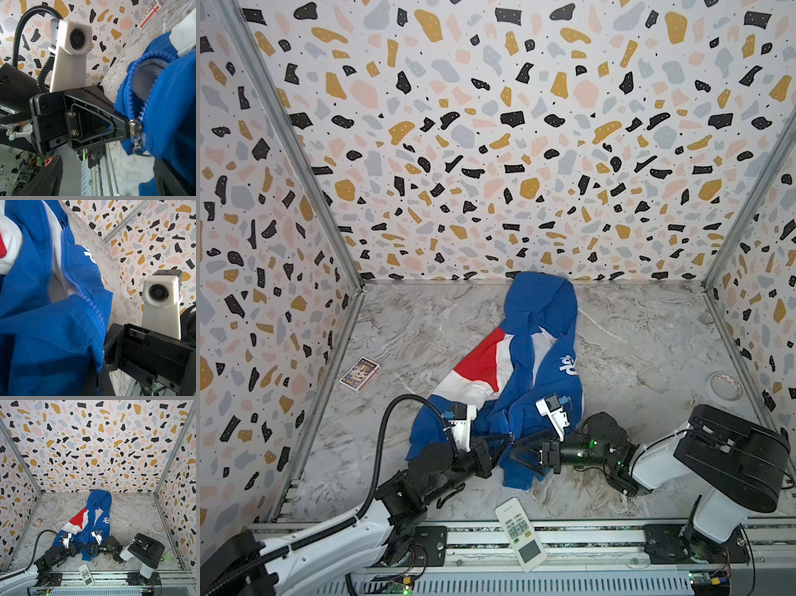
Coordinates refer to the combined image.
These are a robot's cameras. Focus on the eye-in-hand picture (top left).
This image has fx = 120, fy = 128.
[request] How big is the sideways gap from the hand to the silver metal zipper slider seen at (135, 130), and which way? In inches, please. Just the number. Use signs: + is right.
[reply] 0.8
